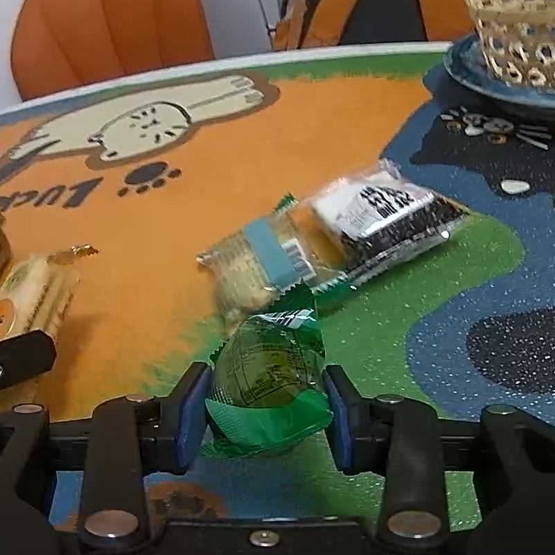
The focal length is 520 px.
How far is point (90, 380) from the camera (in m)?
0.254
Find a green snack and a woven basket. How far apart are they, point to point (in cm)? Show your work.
Green snack: pixel (266, 402), depth ~ 12.7 cm
Woven basket: pixel (542, 31), depth ~ 27.4 cm
Offset across the image ~ 25.2 cm
Depth offset = 27.4 - 12.7 = 14.7 cm
Straight-line distance = sqrt(offset across the image**2 + depth offset**2) = sqrt(25.2**2 + 14.7**2) = 29.2 cm
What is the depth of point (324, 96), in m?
0.428
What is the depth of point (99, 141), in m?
0.491
